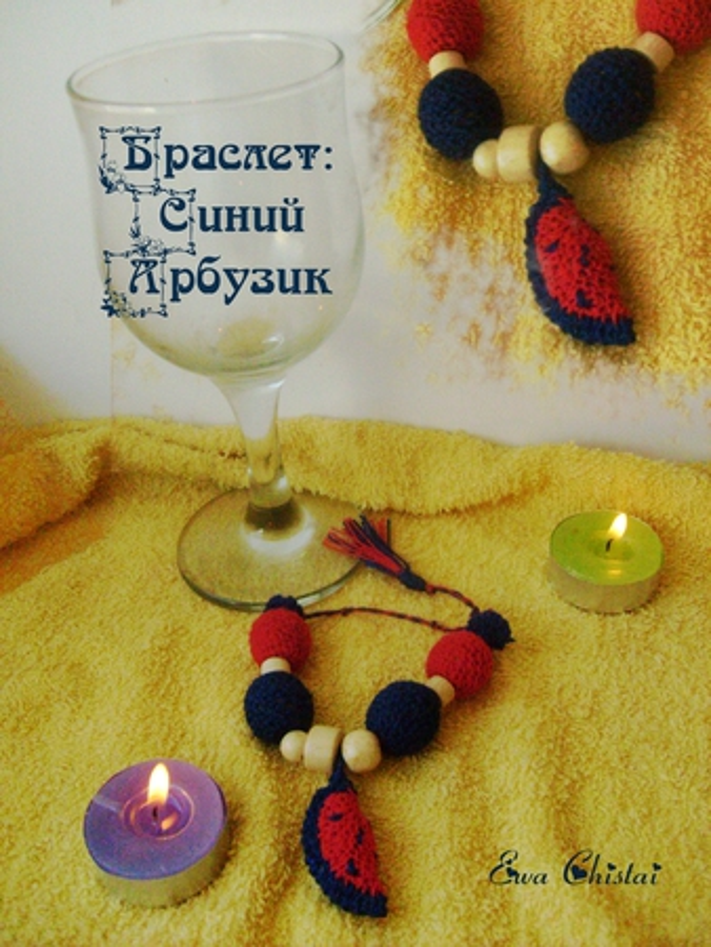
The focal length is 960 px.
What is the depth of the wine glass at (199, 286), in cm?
31.1
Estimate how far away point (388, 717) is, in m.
0.29
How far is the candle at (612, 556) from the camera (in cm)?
33.9
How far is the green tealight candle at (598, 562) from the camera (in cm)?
33.9
